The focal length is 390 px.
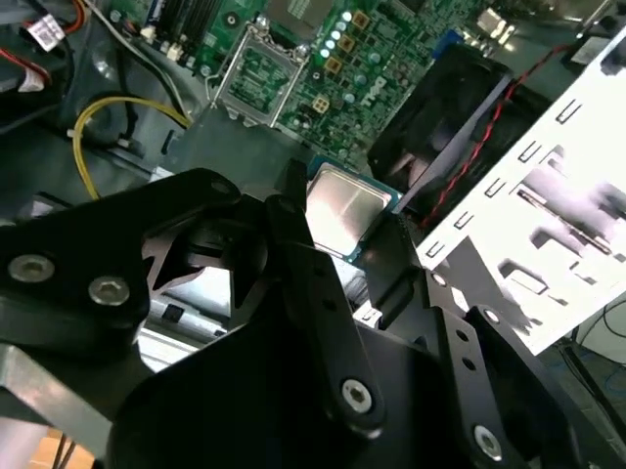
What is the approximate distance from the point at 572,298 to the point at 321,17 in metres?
0.432

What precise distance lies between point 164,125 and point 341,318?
0.316 m

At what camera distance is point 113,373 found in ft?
0.206

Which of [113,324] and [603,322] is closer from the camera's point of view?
[113,324]

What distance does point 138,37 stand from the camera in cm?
29.2

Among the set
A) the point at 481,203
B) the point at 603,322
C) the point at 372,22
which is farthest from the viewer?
the point at 603,322

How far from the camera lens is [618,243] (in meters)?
0.422

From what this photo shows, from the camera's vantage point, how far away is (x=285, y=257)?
88mm

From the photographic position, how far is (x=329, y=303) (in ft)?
0.267

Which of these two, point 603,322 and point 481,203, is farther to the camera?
point 603,322

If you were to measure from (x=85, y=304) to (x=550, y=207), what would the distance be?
0.428 meters

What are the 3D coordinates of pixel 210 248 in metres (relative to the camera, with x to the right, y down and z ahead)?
(-0.028, 0.004, 0.106)

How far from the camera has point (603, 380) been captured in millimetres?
1869

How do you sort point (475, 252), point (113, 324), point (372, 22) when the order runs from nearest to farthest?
1. point (113, 324)
2. point (372, 22)
3. point (475, 252)

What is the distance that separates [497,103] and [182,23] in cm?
23.0

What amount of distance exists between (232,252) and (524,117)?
0.159 m

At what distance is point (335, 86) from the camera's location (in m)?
0.313

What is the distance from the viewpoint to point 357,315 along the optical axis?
0.237m

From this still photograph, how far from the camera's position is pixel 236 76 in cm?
30.9

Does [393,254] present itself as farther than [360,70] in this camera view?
No

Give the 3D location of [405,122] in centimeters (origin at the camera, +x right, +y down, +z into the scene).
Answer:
(6.5, -7.6, 26.8)

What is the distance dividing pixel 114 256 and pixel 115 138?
0.321 metres

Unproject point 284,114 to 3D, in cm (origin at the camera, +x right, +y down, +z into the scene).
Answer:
(-2.4, -9.9, 32.6)
